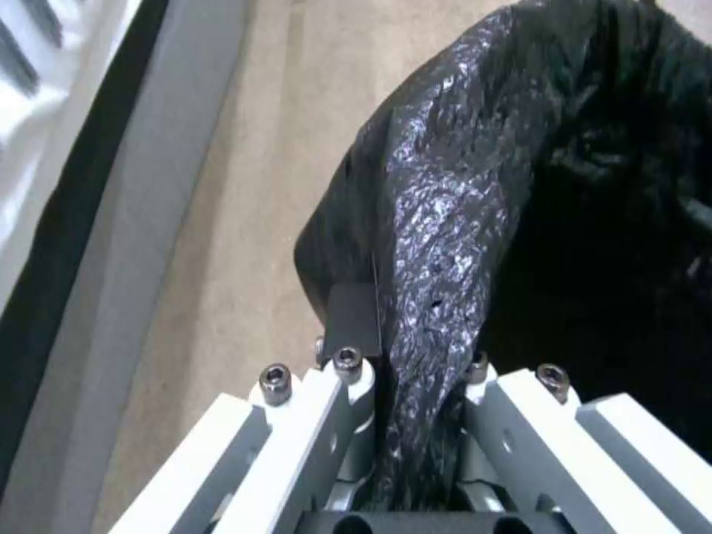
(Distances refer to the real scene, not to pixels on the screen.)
### how far point x=417, y=58 from point x=230, y=238
Roughly is fine.
Roughly 47cm.

### In this picture, how far from the camera is point x=417, y=58? Roughly is fine.
Roughly 75cm.

### depth from camera for point x=230, y=238
Roughly is fine.
Roughly 66cm.

### What is the distance between point x=228, y=294 and point x=69, y=35, measured point to point? Roughly is fine.
Roughly 33cm.

### Find the depth of point x=69, y=35. Roughly is fine.
Roughly 38cm.

### Depth ordering question: point x=343, y=256 in front of point x=213, y=256 relative to the camera?
Yes.

